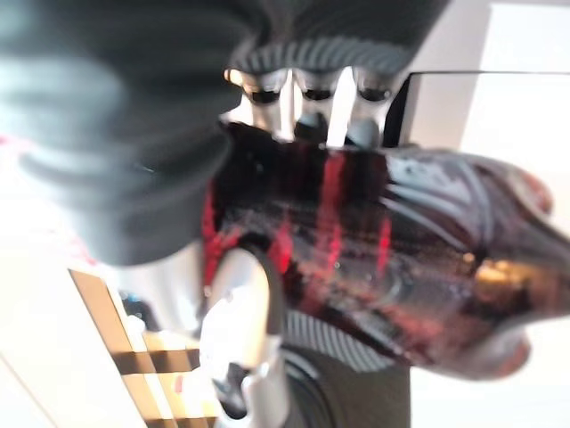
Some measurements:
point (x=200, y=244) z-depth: 0.075 metres
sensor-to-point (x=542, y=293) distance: 0.082 metres
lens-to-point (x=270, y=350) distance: 0.084 metres
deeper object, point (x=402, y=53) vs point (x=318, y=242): point (x=318, y=242)
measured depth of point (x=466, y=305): 0.088 metres
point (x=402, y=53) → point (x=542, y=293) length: 0.080 metres
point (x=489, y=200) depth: 0.087 metres
